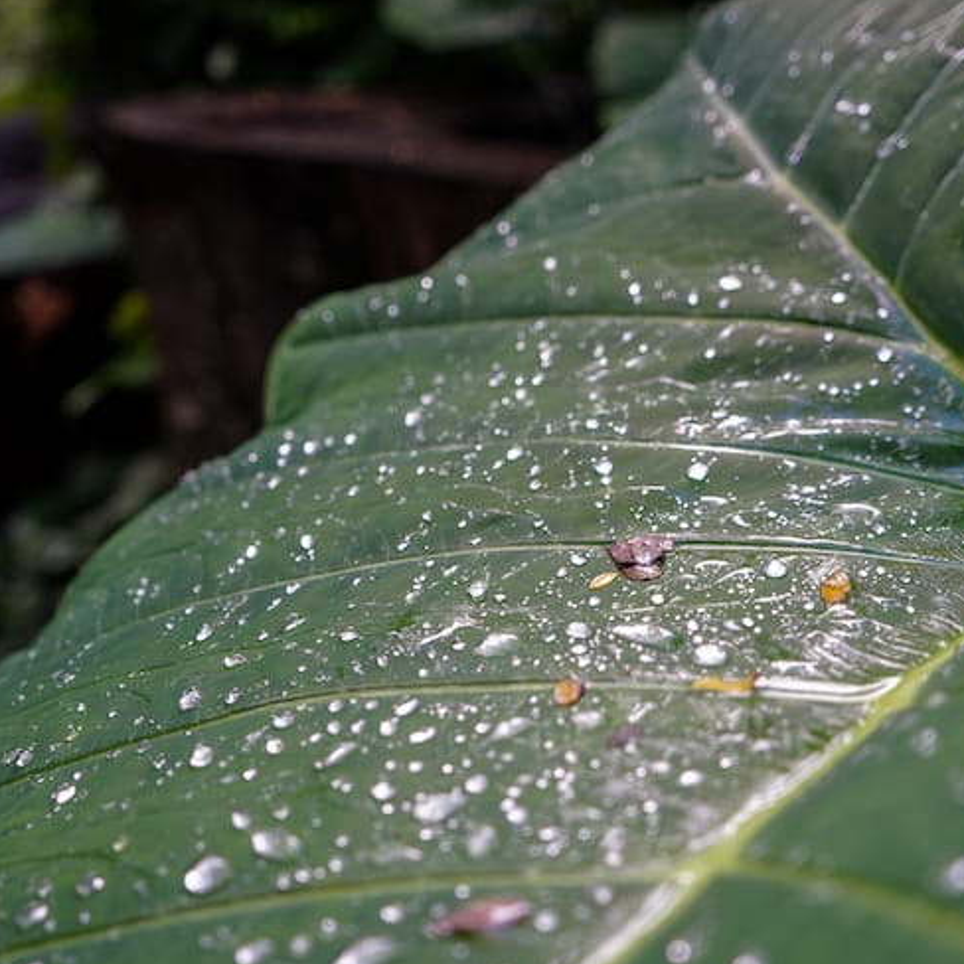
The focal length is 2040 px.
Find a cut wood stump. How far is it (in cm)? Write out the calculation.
Location: (285, 224)
Endpoints: (147, 295), (490, 113)
Apparent span = sqrt((490 - 147)^2 + (295 - 113)^2) = 388 px
Actual span: about 38.0 cm
Depth = focal length * actual span / apparent span = 2040 * 38.0 / 388 = 199.8 cm
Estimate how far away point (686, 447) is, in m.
0.921
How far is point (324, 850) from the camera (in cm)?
74.7
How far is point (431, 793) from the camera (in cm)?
76.1
